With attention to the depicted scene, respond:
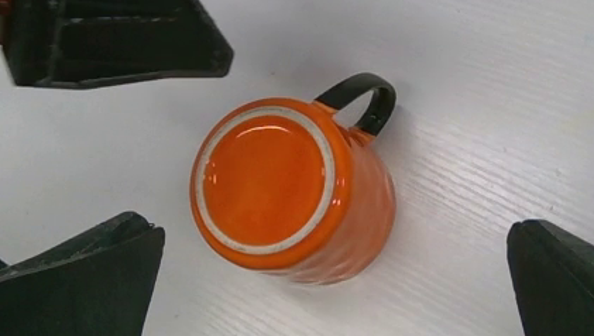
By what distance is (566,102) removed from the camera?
0.32 meters

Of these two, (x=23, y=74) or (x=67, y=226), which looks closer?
(x=23, y=74)

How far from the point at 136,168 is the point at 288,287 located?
13.4 cm

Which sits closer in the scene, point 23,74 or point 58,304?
point 58,304

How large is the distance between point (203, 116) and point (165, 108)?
30mm

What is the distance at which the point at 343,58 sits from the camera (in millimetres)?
374

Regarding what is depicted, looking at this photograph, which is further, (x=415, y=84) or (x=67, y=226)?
(x=67, y=226)

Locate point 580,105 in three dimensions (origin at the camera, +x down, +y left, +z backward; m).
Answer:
(-0.034, -0.154, -0.317)

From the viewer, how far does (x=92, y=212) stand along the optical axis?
1.361ft

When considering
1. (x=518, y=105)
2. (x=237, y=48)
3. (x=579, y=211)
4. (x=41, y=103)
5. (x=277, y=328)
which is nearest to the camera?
(x=579, y=211)

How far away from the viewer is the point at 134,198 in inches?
15.96

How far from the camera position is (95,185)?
418mm

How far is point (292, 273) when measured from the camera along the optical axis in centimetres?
28.8

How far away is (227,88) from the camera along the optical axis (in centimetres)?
39.9

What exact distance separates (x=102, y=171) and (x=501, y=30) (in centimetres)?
27.2

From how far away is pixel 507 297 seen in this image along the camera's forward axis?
311 millimetres

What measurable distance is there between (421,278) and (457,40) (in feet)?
0.46

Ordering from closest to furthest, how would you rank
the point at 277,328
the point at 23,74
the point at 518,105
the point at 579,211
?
the point at 23,74
the point at 579,211
the point at 518,105
the point at 277,328

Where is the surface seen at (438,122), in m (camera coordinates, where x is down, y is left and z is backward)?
(-0.026, -0.081, -0.344)

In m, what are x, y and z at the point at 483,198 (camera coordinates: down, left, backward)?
(0.016, -0.102, -0.326)

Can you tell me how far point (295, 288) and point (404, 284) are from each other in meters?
0.06

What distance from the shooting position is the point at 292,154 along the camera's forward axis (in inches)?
11.01

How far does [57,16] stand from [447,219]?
0.22 meters
